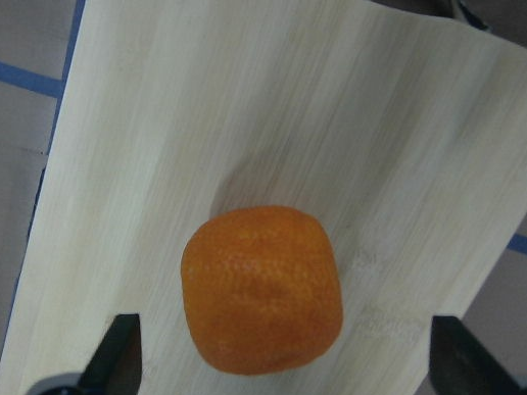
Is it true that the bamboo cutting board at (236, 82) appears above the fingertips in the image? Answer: yes
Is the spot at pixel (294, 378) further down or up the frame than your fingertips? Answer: down
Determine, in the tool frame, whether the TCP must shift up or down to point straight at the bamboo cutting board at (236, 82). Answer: up
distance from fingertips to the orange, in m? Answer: about 0.030 m
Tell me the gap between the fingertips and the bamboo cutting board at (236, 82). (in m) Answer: about 0.120 m
